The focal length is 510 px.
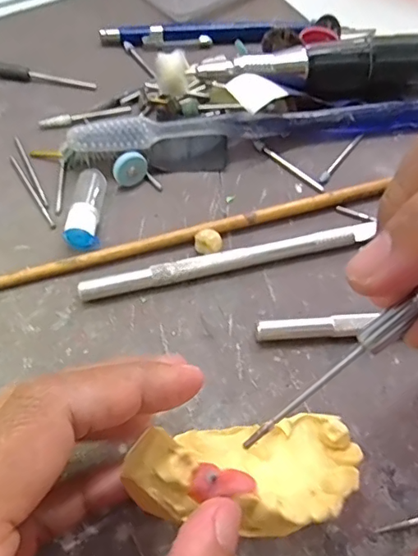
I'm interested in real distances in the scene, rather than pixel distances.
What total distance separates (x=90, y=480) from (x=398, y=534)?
0.331 ft

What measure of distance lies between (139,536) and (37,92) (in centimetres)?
21.0

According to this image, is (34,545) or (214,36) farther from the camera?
(214,36)

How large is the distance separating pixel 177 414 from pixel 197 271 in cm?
5.7

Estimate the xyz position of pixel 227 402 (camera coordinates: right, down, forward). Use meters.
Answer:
(0.007, 0.045, 0.181)

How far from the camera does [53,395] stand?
0.354ft

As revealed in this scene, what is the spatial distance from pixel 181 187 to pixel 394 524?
0.520ft

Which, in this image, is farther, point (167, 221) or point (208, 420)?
point (167, 221)

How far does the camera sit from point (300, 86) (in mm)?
254

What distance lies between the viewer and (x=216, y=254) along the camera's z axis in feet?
0.677

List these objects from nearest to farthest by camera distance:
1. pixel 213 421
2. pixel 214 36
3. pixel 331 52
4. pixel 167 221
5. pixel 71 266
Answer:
pixel 213 421, pixel 71 266, pixel 167 221, pixel 331 52, pixel 214 36

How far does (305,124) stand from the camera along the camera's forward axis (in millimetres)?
246

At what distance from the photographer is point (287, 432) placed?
0.533ft

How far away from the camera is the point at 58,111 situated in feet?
0.821

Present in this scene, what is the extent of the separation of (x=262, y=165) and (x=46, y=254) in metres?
0.107

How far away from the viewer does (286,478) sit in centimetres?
15.3

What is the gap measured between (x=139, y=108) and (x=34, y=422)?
191 millimetres

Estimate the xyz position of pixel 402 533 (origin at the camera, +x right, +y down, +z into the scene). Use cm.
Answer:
(6.3, 8.4, 16.2)

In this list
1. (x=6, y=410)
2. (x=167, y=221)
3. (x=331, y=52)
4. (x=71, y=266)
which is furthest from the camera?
(x=331, y=52)

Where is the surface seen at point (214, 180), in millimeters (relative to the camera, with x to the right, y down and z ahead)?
(3, -45, 237)

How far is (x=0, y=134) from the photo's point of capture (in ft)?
0.797

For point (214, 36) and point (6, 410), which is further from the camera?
point (214, 36)

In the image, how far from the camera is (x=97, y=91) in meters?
0.261
